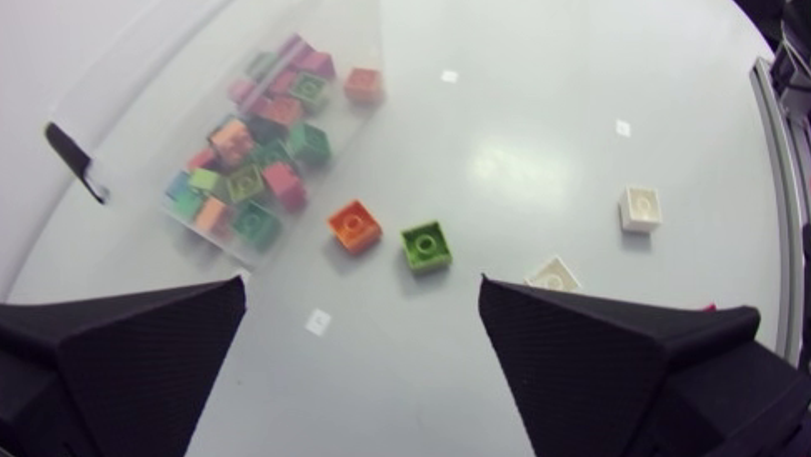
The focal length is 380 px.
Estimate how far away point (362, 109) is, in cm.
35.6
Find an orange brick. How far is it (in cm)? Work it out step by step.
Pixel: (353, 225)
Opposite edges: (341, 208), (369, 248)
Span in pixels = sqrt((369 - 341)^2 + (248 - 208)^2) = 49 px
Physical span: about 3.9 cm
Distance from the camera = focal length * physical span / span in pixels = 380 * 3.9 / 49 = 30.2 cm
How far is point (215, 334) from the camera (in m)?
0.078
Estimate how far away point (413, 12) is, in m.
0.470
